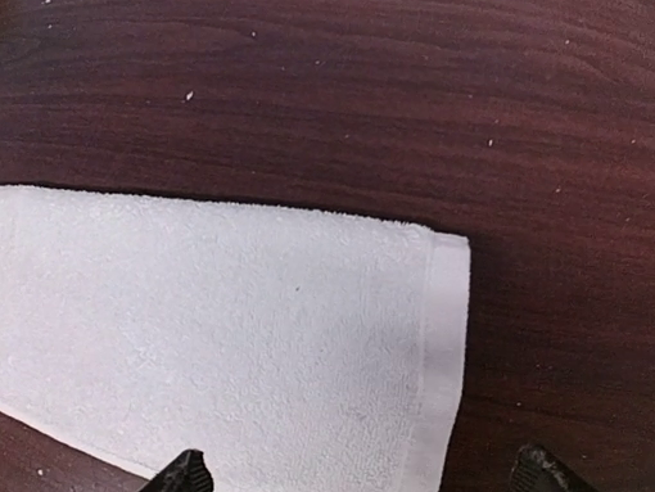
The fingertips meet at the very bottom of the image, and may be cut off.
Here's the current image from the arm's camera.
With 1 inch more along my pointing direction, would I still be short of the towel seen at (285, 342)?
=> Yes.
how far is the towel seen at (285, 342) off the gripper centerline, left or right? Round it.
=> Left by 1 inch.
